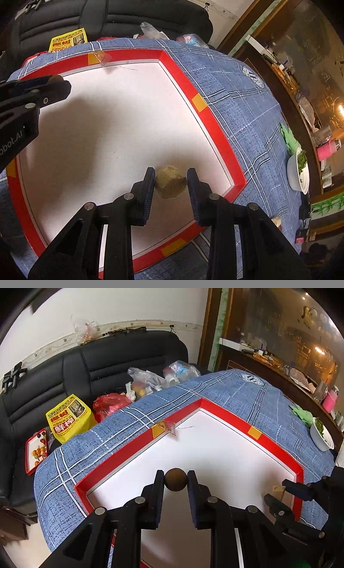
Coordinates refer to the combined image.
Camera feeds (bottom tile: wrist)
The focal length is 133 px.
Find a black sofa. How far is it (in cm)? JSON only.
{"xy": [96, 363], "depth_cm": 69.2}
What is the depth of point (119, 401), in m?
0.624
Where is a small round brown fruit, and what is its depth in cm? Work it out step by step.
Location: (175, 480)
Edges: (175, 467), (176, 491)
Size in pixels = √((176 - 175)² + (491 - 467)²) = 24 px
True size ≈ 2.1 cm
Distance = focal length · true size / size in pixels = 133 · 2.1 / 24 = 11.6 cm
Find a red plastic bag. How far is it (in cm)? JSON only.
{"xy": [109, 404], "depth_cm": 59.3}
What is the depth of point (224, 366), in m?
0.960
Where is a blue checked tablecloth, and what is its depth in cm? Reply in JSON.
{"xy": [247, 395], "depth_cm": 35.7}
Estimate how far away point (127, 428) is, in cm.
20.0
